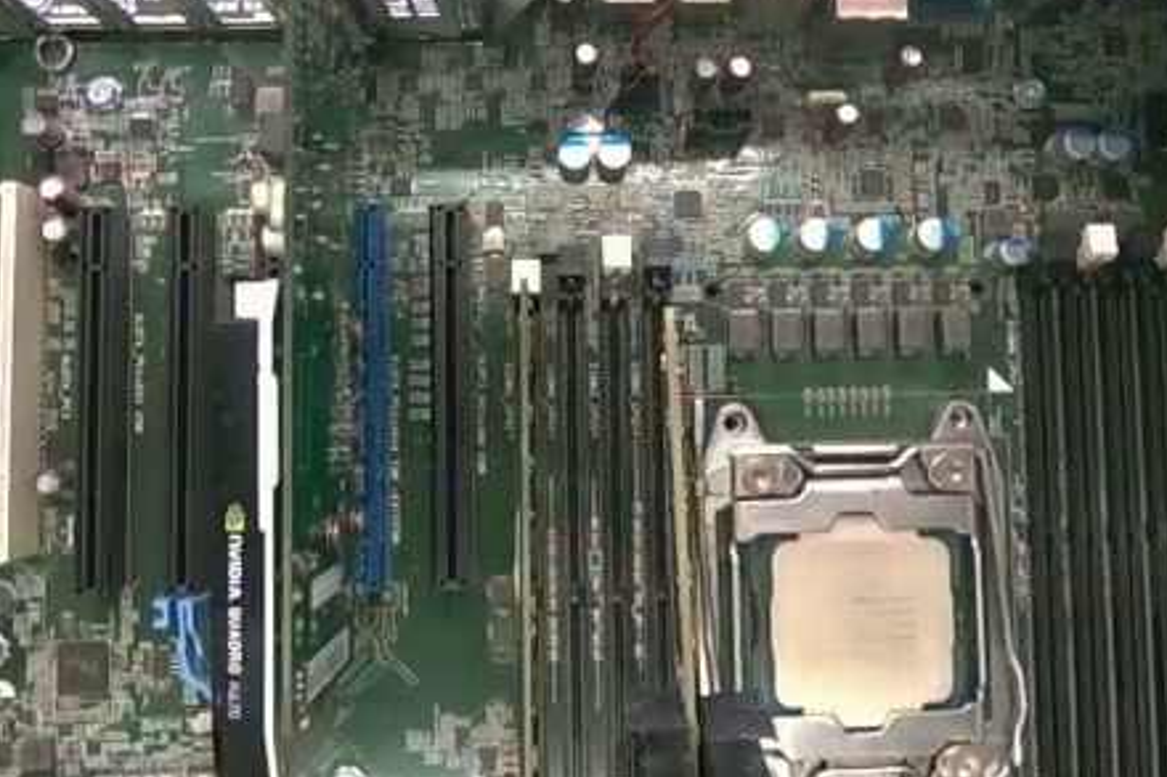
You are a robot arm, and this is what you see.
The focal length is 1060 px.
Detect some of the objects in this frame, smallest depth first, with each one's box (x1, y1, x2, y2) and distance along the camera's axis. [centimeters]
black PCIe slot: [74, 207, 133, 594], 24.3 cm
black PCIe slot: [167, 207, 223, 591], 24.5 cm
blue PCIe slot: [353, 202, 395, 597], 24.7 cm
black PCIe slot: [639, 265, 676, 689], 25.0 cm
black PCIe slot: [430, 204, 477, 589], 25.1 cm
black PCIe slot: [599, 284, 639, 724], 25.2 cm

